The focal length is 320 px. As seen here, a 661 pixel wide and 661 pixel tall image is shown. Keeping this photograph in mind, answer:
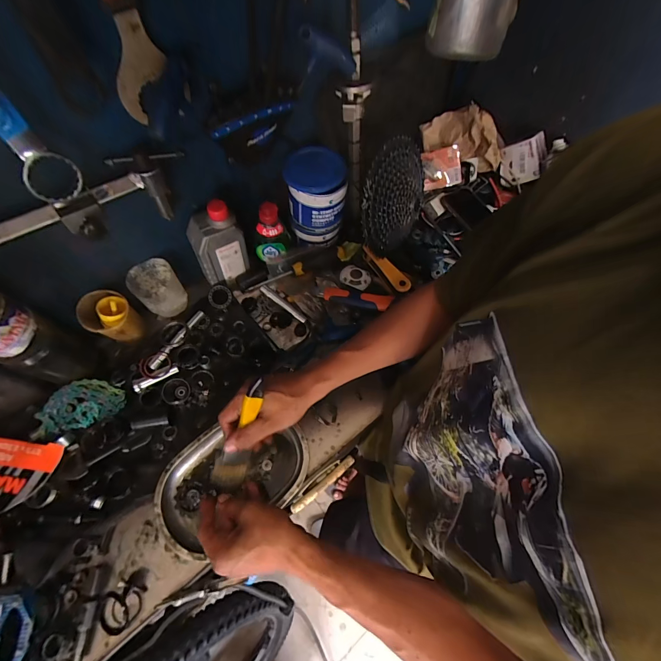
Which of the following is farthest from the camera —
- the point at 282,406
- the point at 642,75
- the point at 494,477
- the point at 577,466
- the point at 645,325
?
the point at 642,75

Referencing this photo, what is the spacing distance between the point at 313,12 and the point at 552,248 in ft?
1.300

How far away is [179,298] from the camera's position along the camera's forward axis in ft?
1.880

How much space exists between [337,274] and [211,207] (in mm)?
268

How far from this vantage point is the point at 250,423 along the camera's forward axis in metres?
0.395

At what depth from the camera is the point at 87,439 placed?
500mm

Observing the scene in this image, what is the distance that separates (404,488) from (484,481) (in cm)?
17.3

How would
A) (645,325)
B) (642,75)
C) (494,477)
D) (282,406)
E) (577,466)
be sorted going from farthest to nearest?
(642,75) → (282,406) → (494,477) → (577,466) → (645,325)

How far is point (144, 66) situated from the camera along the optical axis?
346 mm

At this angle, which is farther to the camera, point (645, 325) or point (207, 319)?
point (207, 319)

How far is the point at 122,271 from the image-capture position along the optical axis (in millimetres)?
521

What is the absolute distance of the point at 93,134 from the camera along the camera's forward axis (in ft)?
1.164

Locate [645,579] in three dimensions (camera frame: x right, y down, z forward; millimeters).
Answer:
(145, 114, 148)

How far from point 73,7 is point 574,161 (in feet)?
1.392

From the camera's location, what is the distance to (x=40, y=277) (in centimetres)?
45.1

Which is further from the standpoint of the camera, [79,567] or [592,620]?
[79,567]

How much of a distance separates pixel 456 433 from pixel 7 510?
588 millimetres

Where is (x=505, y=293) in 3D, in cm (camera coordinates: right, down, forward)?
(13.2, -2.8, 24.4)

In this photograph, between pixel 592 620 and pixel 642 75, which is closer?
pixel 592 620

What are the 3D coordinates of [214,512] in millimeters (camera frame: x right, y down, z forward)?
(-142, 223, 394)

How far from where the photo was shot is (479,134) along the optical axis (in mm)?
654

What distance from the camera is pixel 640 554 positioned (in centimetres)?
15.0

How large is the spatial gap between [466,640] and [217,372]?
1.508 feet
